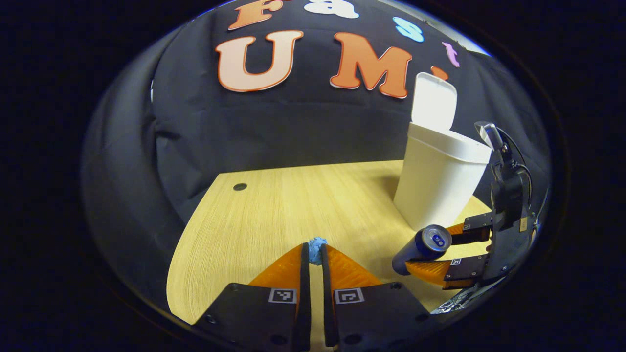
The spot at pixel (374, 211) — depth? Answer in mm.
The depth is 475 millimetres.

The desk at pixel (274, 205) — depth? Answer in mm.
The depth is 472 millimetres.

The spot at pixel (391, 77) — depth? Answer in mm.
The depth is 477 millimetres.

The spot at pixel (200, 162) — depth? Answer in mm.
The depth is 513 millimetres.

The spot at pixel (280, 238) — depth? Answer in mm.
The depth is 359 millimetres.

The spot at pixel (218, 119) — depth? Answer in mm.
The depth is 459 millimetres.

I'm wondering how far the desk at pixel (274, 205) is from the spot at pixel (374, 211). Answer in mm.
Somewhere around 325 millimetres.

